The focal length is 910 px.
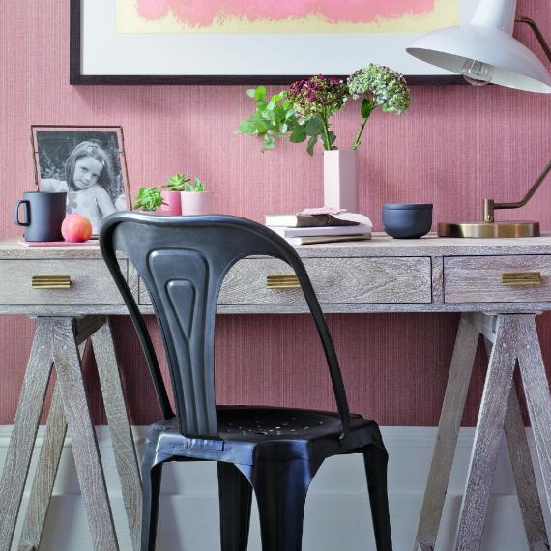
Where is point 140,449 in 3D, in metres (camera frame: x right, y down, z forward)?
(-0.34, 0.44, 2.32)

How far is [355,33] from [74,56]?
69cm

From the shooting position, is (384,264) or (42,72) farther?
(42,72)

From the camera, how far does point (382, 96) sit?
6.73 feet

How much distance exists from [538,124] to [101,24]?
1.12 m

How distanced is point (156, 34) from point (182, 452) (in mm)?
1110

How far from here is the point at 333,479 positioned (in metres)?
2.30

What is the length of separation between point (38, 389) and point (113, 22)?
3.10ft

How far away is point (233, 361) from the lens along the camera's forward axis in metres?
2.32

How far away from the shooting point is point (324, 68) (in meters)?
2.25

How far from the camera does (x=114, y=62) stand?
226cm

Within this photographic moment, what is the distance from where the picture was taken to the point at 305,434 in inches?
65.1

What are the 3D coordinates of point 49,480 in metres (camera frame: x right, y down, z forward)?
(-0.54, 0.49, 2.21)

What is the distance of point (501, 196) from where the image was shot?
7.49 feet

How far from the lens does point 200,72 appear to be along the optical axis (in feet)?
7.42

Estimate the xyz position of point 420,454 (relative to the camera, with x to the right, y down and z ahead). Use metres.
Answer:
(0.36, 0.45, 2.29)

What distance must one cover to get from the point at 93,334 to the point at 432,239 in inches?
31.9

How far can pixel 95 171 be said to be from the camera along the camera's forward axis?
2177mm

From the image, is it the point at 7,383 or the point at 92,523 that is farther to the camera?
the point at 7,383

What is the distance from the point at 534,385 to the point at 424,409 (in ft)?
1.70
